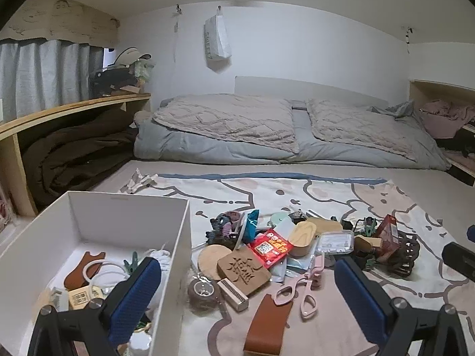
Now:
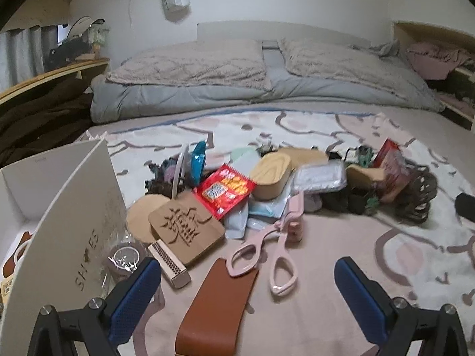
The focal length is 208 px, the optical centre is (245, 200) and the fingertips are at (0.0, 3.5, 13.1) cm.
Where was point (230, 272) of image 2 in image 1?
[276, 302]
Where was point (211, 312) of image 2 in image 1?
[266, 325]
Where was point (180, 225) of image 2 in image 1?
[240, 270]
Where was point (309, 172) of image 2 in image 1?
[329, 238]
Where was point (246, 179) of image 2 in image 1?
[286, 241]
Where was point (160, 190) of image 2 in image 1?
[222, 242]
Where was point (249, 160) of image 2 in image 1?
[286, 226]
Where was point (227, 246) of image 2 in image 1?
[271, 286]
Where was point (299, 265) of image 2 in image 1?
[319, 300]
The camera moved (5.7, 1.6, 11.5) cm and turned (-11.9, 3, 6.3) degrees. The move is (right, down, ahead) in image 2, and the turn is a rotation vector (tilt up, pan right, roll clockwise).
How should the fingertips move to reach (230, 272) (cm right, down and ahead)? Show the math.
In image 1: (276, 302)
Lens distortion: too large to triangulate
Depth: about 18.8 cm
Right of the camera: about -1.4 cm
Down from the camera: about 6.8 cm
Offset = (right, down, depth) - fingertips = (-1.4, 6.8, 18.8) - (0.0, 3.5, 13.1) = (-1.4, 3.3, 5.7) cm
Is that point where the fingertips would close? no
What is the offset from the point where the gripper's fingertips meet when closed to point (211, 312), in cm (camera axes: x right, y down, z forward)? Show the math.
In image 1: (266, 325)
Lens distortion: too large to triangulate
Depth: about 15.2 cm
Right of the camera: about -2.8 cm
Down from the camera: about 9.2 cm
Offset = (right, down, depth) - fingertips = (-2.8, 9.2, 15.2) - (0.0, 3.5, 13.1) = (-2.8, 5.7, 2.1) cm
Is that point where the fingertips would close? no
